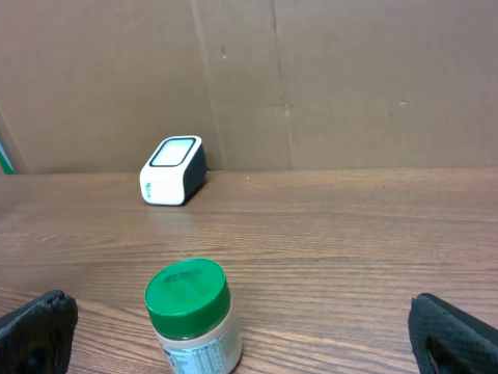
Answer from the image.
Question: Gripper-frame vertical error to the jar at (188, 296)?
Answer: down by 111 mm

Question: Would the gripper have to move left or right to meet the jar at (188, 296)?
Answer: left

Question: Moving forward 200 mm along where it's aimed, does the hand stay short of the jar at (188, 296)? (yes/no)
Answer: no

